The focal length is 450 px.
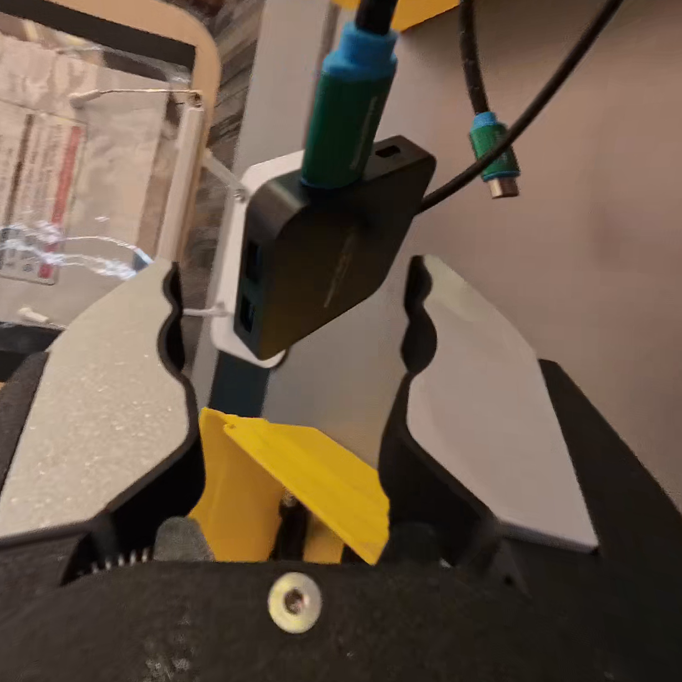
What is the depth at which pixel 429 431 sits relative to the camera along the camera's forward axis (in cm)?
7.8

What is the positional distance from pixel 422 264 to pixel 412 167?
2.6cm

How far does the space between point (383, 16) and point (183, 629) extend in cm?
9.5

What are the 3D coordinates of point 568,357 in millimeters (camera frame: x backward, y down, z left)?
(-249, 5, -117)

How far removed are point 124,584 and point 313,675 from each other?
23mm

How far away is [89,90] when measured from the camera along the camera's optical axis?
303mm

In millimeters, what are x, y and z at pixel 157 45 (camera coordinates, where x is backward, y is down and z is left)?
(-314, -236, 146)

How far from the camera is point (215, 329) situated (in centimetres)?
54.2

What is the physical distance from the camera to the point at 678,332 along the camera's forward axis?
216mm

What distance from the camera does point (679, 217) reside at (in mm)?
217

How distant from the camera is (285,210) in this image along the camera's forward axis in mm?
95

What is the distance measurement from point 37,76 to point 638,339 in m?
0.418

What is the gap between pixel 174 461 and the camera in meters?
0.069

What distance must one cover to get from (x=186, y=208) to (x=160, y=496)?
313 millimetres

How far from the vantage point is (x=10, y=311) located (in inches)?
12.14

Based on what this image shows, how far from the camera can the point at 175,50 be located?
1.045ft

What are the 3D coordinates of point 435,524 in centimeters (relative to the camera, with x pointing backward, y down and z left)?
(-7.4, 2.7, -1.4)
